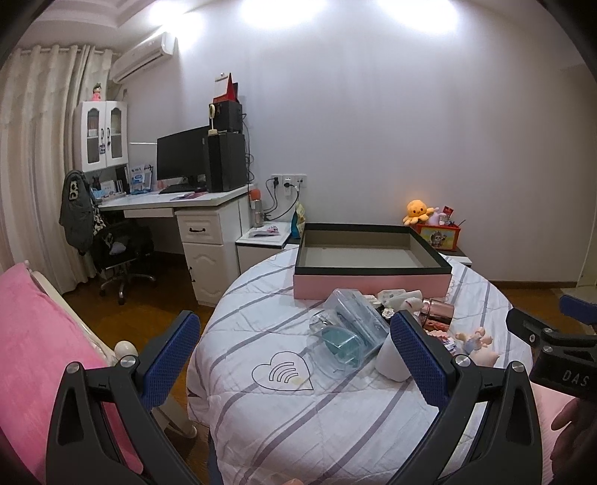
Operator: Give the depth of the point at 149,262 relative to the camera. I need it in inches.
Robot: 67.8in
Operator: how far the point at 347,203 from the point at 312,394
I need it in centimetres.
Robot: 143.1cm
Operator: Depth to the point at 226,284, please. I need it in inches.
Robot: 53.1in
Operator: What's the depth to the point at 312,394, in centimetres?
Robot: 20.5cm
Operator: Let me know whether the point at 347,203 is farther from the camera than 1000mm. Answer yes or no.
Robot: Yes
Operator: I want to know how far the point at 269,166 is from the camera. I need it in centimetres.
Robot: 154.8cm
